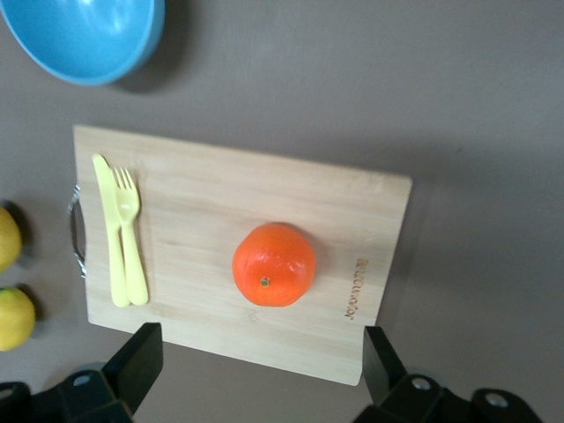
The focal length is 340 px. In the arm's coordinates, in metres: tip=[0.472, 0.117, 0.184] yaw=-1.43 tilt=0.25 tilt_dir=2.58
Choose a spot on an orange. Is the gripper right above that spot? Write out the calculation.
Orange: at (272, 264)
Going straight down, the gripper lands at: (299, 241)
Offset right in the picture ≈ -0.020 m
Offset up in the picture ≈ -0.014 m
Picture right, in the arm's axes = (cos(yaw), sin(yaw)) = (cos(-1.43), sin(-1.43)) = (0.140, -0.990)
Picture up, in the arm's axes = (-sin(yaw), cos(yaw)) = (0.990, 0.140)
Move = offset right × picture right + offset up × picture up = -0.020 × (0.140, -0.990) + (-0.014) × (0.990, 0.140) = (-0.017, 0.018) m
Target = tip + move = (0.472, 0.117) + (-0.017, 0.018) = (0.455, 0.135) m
Distance to move = √((-0.017)² + 0.018²) = 0.025 m
Lined up (within 0.02 m)? 0.025 ≥ 0.02, so no
